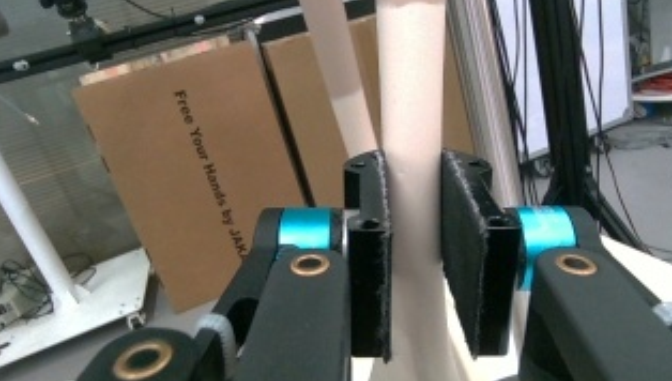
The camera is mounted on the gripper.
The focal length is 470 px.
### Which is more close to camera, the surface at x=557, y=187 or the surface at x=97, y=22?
the surface at x=97, y=22

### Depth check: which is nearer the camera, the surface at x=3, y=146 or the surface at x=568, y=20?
the surface at x=568, y=20

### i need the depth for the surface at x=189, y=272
around 1.83 meters

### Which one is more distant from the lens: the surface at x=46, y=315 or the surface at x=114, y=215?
the surface at x=114, y=215

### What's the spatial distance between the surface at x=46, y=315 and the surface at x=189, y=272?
around 0.71 meters

